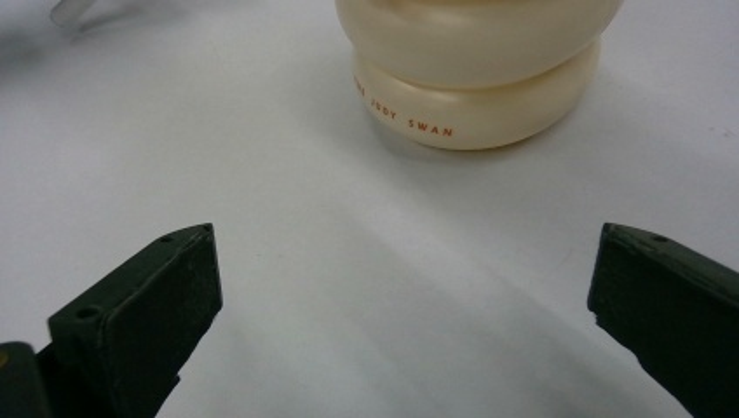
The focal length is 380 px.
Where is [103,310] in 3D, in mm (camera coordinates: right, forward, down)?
(-40, 57, 15)

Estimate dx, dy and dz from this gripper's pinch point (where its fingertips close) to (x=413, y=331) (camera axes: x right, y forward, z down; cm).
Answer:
(0.6, 1.4, 3.4)

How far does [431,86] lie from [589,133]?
7.5 centimetres

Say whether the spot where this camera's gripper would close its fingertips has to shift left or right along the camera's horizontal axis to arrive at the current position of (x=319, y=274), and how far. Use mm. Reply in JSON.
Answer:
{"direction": "left", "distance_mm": 27}

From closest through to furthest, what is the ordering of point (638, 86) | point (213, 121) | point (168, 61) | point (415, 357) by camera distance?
point (415, 357) < point (638, 86) < point (213, 121) < point (168, 61)

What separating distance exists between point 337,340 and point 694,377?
0.09 metres

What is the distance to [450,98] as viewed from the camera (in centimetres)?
13.3

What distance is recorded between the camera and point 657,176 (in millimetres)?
140

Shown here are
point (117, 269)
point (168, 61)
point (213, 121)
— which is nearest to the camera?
point (117, 269)

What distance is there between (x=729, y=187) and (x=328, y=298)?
0.485 feet

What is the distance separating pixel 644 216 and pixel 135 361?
6.09 inches

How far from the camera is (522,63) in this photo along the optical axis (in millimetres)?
116

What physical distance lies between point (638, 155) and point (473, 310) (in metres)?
0.09

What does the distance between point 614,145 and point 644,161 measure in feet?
0.04

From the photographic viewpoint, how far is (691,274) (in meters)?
0.06

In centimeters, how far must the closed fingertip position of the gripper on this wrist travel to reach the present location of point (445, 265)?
3.3

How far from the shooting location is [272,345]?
0.432ft

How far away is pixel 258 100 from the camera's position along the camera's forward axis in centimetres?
20.2

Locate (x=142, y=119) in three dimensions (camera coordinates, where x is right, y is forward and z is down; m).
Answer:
(-0.127, 0.211, -0.050)

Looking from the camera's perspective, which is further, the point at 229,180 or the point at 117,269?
the point at 229,180

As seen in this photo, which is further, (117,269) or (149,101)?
(149,101)

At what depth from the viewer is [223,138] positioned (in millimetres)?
191

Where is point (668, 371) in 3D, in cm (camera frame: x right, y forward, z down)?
(5.6, 7.0, 3.1)

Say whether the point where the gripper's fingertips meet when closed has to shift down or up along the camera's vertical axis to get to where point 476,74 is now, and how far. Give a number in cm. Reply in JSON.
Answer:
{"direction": "up", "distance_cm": 4.9}

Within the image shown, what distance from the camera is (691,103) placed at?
15.4cm

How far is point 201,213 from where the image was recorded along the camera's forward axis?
0.552 feet

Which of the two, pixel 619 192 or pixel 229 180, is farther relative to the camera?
pixel 229 180
